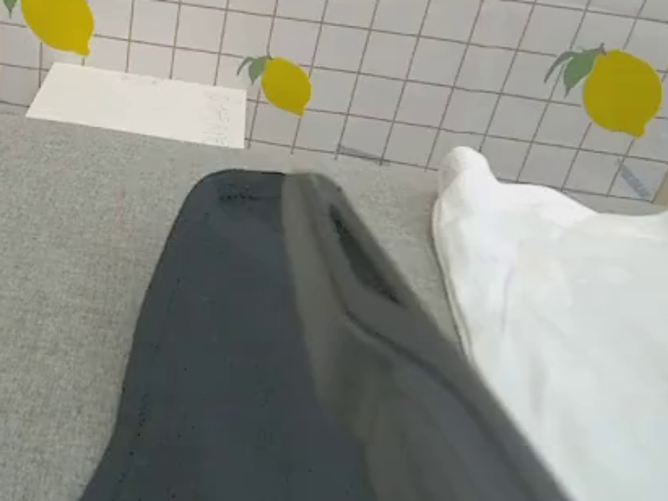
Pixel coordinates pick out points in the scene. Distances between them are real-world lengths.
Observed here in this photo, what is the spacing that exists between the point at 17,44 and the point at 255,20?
10.61 inches

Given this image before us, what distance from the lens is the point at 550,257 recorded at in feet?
1.133

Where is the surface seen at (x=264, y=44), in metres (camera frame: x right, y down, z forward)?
(-0.071, -0.221, 0.855)

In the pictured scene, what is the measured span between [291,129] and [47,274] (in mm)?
661

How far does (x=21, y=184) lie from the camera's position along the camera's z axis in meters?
0.317

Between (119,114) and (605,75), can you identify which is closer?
(119,114)

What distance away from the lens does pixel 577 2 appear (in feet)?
2.806

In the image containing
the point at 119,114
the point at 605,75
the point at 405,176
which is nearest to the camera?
the point at 405,176

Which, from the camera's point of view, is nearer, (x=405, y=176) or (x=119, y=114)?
(x=405, y=176)

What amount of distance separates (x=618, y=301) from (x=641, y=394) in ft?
0.169

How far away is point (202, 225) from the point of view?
0.968 feet

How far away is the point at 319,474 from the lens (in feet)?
0.761

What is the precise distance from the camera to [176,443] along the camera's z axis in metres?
0.227

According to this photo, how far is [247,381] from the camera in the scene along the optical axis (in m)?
0.248

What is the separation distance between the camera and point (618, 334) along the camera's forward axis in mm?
315

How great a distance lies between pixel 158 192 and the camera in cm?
33.4

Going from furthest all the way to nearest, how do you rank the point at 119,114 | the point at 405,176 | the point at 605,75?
the point at 605,75
the point at 119,114
the point at 405,176

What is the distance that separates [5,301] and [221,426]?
8.7 cm

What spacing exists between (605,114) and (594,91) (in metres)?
0.030

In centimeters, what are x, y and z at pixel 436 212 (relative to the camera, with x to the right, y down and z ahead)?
(4.1, -1.7, 36.4)

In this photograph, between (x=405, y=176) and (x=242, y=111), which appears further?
(x=242, y=111)

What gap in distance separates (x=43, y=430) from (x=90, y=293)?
62 millimetres

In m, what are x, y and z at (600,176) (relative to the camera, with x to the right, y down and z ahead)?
(0.281, -0.086, 0.982)
